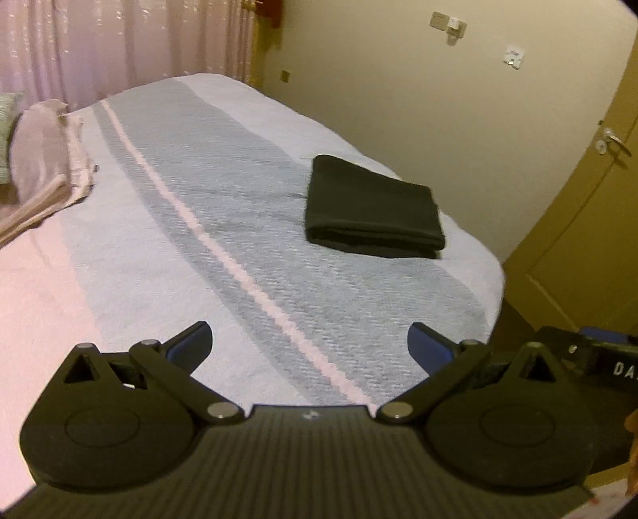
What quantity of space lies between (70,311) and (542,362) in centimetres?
62.4

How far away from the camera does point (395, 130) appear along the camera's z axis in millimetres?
1613

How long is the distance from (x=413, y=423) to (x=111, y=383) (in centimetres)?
7.9

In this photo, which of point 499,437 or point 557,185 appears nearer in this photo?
point 499,437

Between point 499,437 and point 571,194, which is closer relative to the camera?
point 499,437

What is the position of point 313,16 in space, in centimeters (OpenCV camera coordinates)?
(-3.0, -168.9, 154.6)

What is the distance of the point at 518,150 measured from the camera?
1111 millimetres

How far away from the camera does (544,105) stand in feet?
2.953

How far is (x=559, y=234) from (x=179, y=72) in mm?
2196

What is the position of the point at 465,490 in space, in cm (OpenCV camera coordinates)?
(2.7, 4.2, 3.8)

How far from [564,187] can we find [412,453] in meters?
1.459

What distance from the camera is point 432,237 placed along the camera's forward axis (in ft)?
1.940

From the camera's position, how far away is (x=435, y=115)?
4.492ft

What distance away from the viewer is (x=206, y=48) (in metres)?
1.368

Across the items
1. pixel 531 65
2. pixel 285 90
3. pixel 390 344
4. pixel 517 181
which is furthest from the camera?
pixel 285 90

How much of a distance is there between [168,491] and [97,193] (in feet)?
2.567

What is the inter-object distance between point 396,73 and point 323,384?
1.651m

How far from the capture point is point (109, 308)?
0.425 metres

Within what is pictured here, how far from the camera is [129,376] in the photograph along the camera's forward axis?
80mm

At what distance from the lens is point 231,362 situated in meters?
0.411

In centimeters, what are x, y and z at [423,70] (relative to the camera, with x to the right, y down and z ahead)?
(56.3, -101.8, 127.7)

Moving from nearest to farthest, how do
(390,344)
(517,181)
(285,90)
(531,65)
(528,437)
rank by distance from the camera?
(528,437)
(390,344)
(531,65)
(517,181)
(285,90)

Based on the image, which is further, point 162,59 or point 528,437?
point 162,59
